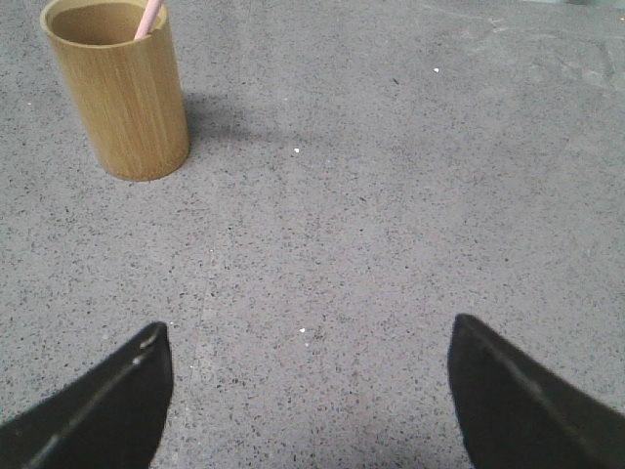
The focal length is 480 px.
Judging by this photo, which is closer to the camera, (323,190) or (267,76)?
(323,190)

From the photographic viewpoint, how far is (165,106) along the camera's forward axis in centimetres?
36.6

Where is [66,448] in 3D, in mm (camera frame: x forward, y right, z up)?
(67, -34, -31)

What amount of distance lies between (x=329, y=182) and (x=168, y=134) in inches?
5.59

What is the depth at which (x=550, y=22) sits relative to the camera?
2.048 feet

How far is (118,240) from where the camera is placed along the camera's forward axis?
0.375 m

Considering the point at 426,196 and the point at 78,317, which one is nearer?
the point at 78,317

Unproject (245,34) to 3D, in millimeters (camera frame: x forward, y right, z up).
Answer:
(557, -74, 217)

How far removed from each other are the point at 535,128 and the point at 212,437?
42.0 cm

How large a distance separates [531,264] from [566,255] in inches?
1.34

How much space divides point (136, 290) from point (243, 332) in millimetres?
85

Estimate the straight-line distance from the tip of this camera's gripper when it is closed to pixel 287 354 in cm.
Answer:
22.2

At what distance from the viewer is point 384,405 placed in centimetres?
31.4

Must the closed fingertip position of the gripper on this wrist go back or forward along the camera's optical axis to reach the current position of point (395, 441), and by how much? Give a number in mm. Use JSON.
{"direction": "forward", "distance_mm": 185}

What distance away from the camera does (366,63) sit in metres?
0.543

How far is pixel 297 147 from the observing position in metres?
0.454

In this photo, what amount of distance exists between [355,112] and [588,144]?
0.770ft

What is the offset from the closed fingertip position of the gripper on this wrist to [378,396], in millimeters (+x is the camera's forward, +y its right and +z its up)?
(201, 42, -82)

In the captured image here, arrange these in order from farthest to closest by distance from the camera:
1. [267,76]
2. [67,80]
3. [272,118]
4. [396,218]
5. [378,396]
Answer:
[267,76] → [272,118] → [396,218] → [67,80] → [378,396]

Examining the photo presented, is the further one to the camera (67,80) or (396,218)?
(396,218)

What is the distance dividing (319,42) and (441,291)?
33.7cm

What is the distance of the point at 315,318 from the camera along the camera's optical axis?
0.348 metres

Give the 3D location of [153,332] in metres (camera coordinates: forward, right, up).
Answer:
(0.105, -0.034, -0.024)

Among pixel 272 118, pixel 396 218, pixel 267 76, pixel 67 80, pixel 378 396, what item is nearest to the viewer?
pixel 378 396

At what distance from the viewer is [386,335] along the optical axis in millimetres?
344

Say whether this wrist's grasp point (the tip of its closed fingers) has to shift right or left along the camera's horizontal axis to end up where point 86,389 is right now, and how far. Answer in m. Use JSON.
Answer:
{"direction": "left", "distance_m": 0.041}

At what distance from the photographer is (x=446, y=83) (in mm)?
531
